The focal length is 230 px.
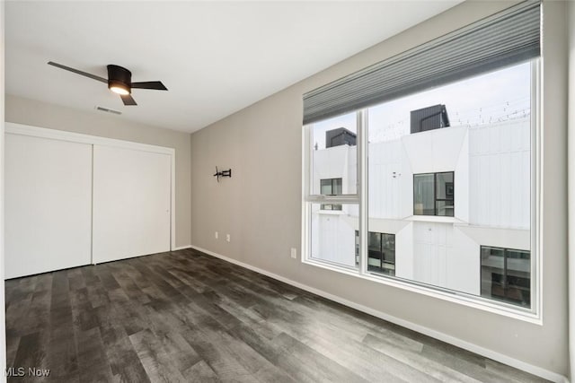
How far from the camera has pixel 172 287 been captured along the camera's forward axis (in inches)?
112

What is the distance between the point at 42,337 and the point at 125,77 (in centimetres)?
251

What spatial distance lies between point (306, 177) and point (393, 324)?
1.74 m

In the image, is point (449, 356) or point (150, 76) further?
point (150, 76)

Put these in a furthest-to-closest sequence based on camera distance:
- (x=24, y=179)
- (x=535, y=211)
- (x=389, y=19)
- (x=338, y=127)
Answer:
(x=24, y=179)
(x=338, y=127)
(x=389, y=19)
(x=535, y=211)

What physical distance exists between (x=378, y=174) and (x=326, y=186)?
62 cm

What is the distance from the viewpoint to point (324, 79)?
103 inches

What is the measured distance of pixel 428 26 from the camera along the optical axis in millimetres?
1891

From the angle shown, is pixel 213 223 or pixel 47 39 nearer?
pixel 47 39

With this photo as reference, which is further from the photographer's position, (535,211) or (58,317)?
(58,317)

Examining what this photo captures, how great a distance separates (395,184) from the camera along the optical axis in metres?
2.19

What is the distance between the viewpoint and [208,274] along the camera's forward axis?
3312mm

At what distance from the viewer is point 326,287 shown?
2566mm

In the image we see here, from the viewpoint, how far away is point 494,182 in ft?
5.61

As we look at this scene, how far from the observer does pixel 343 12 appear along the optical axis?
178cm

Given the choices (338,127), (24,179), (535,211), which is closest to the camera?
(535,211)

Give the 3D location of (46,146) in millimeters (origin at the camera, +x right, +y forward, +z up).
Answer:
(-3629, 3434, 676)

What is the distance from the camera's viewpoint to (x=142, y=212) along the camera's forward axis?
4379 millimetres

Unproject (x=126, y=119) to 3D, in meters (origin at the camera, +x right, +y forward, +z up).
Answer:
(-2.96, 4.18, 1.32)

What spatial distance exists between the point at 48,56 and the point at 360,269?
12.6 feet

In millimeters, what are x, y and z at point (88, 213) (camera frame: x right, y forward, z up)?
(-3302, 3787, -373)

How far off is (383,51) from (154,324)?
3264 millimetres

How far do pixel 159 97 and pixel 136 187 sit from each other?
1932 mm
